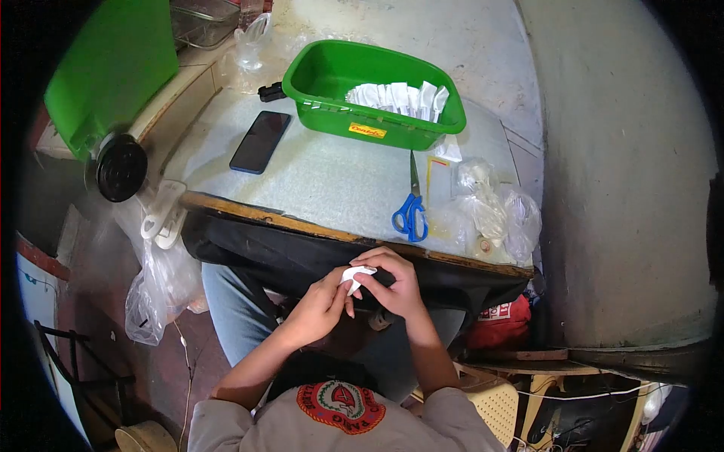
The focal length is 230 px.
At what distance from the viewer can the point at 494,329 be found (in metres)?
1.040

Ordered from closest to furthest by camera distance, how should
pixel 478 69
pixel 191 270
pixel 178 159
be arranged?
pixel 178 159 → pixel 191 270 → pixel 478 69

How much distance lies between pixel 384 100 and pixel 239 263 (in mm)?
521

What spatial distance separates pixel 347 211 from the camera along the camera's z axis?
16.49 inches

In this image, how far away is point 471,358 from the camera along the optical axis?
100.6 centimetres

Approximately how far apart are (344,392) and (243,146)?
0.560 meters

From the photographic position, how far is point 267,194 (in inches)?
15.46

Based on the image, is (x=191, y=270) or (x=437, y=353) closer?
(x=437, y=353)

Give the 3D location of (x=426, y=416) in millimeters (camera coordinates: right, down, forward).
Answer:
(97, 334, 310)

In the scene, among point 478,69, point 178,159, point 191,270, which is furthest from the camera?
point 478,69

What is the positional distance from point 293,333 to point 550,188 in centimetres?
113.3

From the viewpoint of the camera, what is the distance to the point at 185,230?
42.6 cm

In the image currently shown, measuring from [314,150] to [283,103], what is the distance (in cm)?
18.7

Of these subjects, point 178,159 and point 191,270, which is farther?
point 191,270

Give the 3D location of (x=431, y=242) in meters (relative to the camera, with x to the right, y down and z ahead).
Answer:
(0.115, 0.021, 0.438)

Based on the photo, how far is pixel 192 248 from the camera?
1.443 ft

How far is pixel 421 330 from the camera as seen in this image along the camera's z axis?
0.354 metres

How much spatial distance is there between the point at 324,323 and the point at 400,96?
48.2cm

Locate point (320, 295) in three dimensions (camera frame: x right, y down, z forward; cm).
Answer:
(-7.1, 8.8, 30.4)

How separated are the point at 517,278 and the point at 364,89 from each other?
1.877 feet

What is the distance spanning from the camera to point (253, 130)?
52.3 cm

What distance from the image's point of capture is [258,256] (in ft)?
1.569
